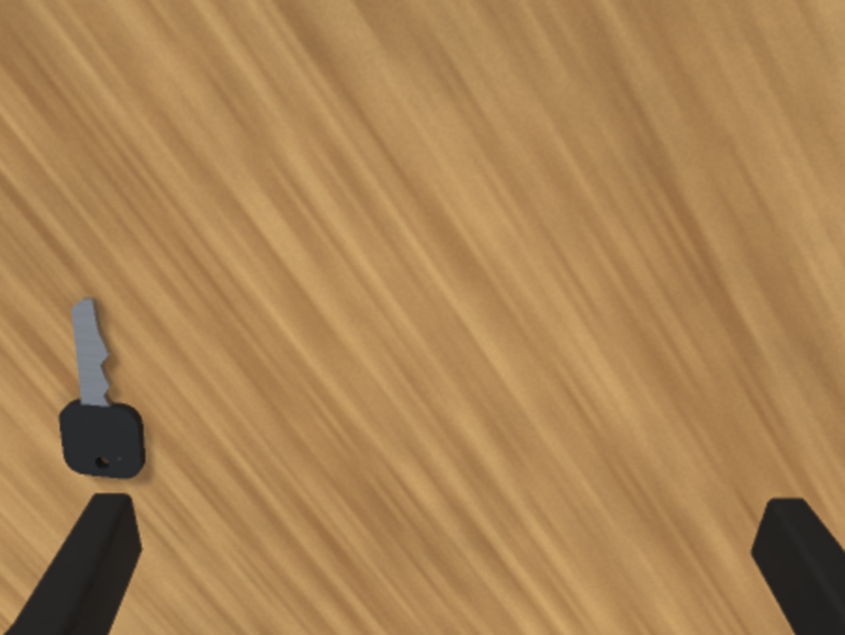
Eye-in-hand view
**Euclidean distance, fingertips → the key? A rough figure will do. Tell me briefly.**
The gap between the jaw tips and the key is about 12 centimeters.

